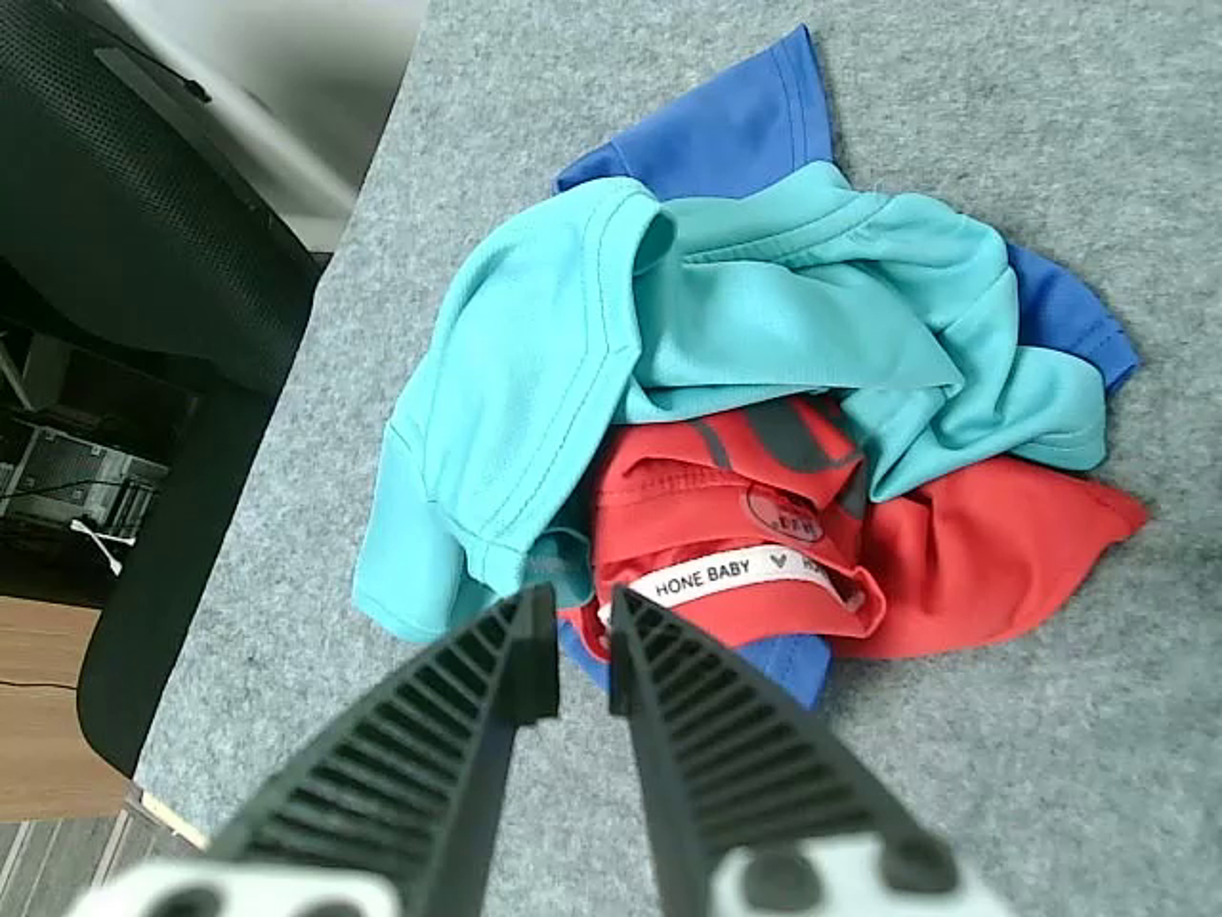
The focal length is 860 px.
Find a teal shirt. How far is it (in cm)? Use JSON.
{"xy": [613, 306], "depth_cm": 22.6}
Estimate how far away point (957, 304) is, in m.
0.277
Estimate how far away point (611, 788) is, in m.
0.323
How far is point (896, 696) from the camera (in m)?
0.286
